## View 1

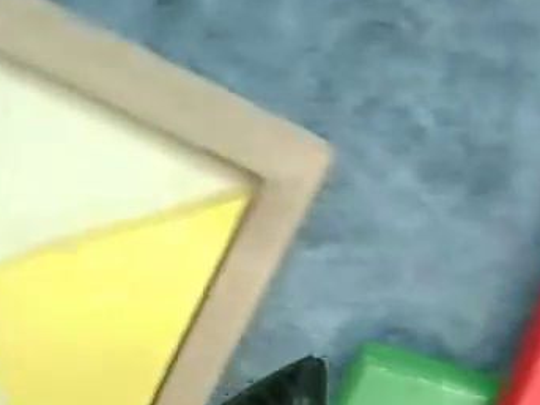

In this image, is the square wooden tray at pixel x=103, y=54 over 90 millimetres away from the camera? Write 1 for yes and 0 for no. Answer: 1
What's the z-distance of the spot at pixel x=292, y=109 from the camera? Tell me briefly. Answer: Depth: 142 millimetres.
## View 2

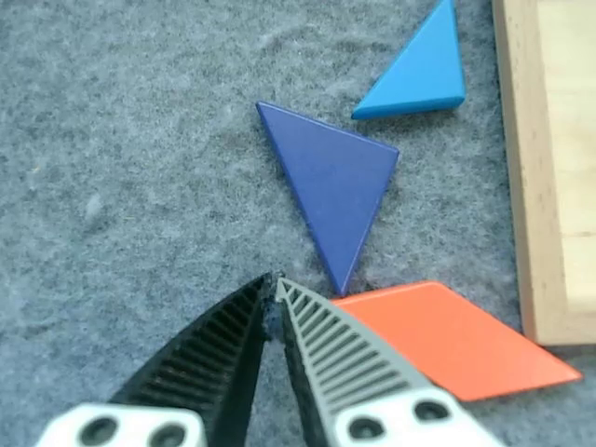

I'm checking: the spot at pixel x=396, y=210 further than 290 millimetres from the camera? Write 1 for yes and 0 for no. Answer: 0
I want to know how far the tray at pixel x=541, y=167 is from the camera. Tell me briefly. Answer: 122 millimetres, roughly.
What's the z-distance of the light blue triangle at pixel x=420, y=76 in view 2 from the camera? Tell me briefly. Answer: About 127 millimetres.
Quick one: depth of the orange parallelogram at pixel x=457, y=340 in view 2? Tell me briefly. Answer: 119 millimetres.
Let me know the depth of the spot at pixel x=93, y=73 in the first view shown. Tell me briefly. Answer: Around 138 millimetres.
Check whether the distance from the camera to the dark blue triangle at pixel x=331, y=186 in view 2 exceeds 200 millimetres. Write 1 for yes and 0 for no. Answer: 0
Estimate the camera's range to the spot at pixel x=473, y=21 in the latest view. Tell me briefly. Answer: It's about 136 millimetres away.
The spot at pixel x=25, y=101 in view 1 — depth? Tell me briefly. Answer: About 147 millimetres.
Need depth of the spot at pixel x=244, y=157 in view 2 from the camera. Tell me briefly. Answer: Looks like 139 millimetres.
